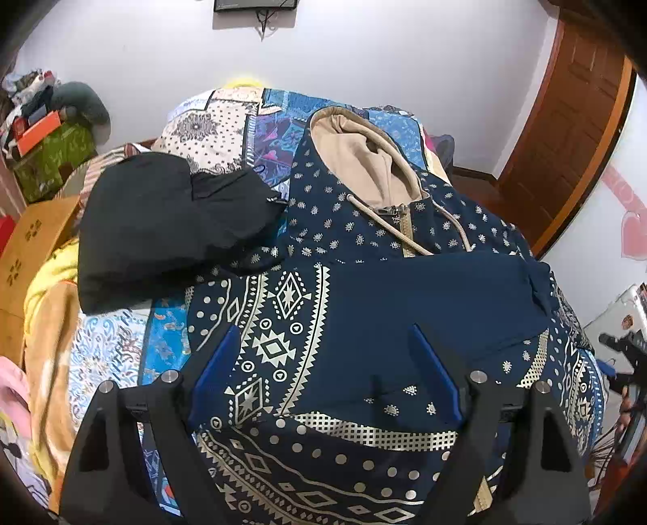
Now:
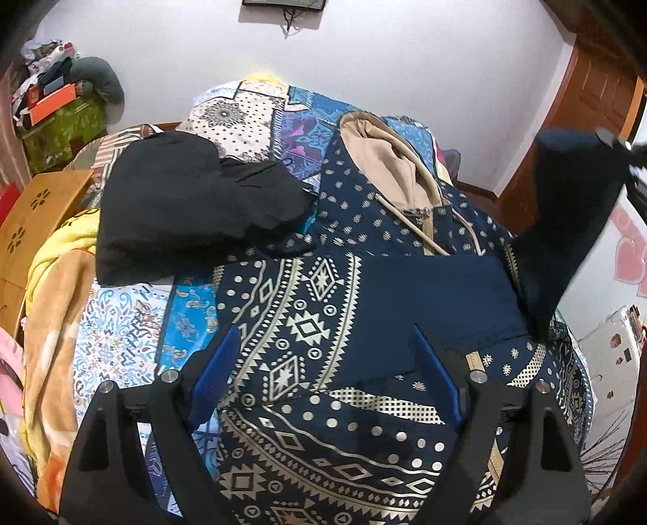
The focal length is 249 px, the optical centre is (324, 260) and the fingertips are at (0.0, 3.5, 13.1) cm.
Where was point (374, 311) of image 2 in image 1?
[343, 326]
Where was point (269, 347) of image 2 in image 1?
[234, 369]
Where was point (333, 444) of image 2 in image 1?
[298, 469]
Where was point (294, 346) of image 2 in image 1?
[260, 368]
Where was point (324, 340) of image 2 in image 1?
[289, 360]
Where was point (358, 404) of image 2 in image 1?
[324, 429]
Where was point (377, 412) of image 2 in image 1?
[342, 440]
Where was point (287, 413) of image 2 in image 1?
[255, 436]
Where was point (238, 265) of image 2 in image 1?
[206, 285]
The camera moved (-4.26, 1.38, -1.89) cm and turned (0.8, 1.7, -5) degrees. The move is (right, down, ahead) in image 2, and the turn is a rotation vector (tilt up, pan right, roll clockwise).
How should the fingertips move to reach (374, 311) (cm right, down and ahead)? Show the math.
In image 1: (343, 326)
Lens distortion: small
Corrected for the turn = (343, 326) rotated by (-0.8, -1.7, 5) degrees = (330, 331)
Disparity in x = 330 - 374 = -44 px
Pixels from centre = 330 - 324 = 6 px
Depth = (focal length · move right - pixels from centre · move ahead) / disparity = (249 · (-4.26) - 6 · (-1.89)) / (-44) = (-1060.74 - (-11.34)) / (-44) = -1049.4 / (-44) = 23.9 cm
Right of the camera ≈ 5.0 cm
Down from the camera ≈ 5.1 cm
From the fingertips = (right, down, depth) - fingertips = (5.0, 5.1, 23.9) - (0.0, 3.5, 13.1) = (5.0, 1.6, 10.8) cm
Between the fingers? no
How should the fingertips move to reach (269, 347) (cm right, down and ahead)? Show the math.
In image 1: (234, 369)
Lens distortion: too large to triangulate
Depth ≈ 20.5 cm
Right of the camera ≈ -4.8 cm
Down from the camera ≈ 7.6 cm
From the fingertips = (right, down, depth) - fingertips = (-4.8, 7.6, 20.5) - (0.0, 3.5, 13.1) = (-4.8, 4.1, 7.4) cm
Between the fingers? no
